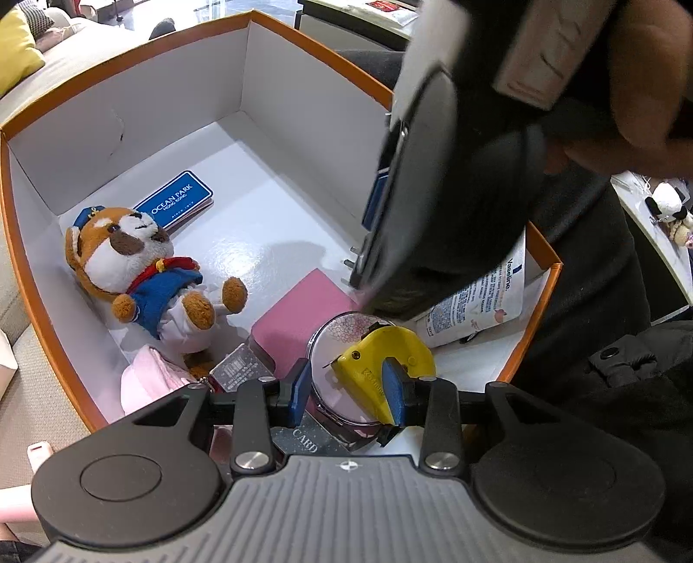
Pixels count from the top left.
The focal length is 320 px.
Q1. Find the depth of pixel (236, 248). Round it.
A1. Approximately 20 cm.

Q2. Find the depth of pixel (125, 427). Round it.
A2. Approximately 6 cm.

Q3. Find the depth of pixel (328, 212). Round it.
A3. Approximately 23 cm.

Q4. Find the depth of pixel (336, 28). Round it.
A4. Approximately 54 cm.

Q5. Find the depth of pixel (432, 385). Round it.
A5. Approximately 10 cm.

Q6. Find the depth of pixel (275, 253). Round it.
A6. Approximately 21 cm.

